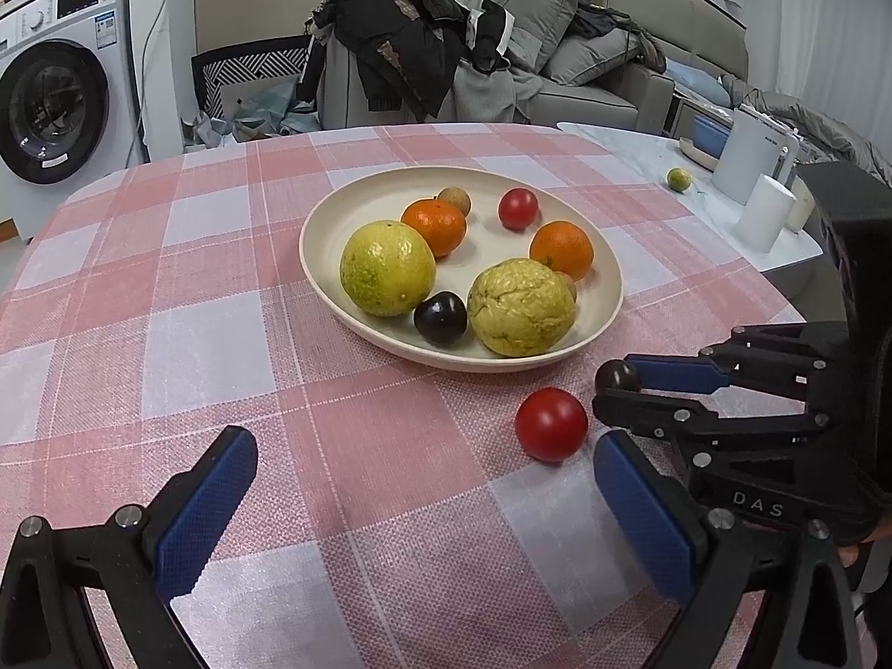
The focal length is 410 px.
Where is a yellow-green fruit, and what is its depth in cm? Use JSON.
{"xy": [386, 261], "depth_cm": 18.4}
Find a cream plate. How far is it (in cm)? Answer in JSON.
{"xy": [382, 195], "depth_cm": 28.8}
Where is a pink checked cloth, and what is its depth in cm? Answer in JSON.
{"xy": [397, 561], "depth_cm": 13.0}
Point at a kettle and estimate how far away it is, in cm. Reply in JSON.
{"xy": [756, 145], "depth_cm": 61.8}
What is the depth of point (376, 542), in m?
0.134
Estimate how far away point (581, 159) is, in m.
0.437
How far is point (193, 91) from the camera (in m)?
1.187
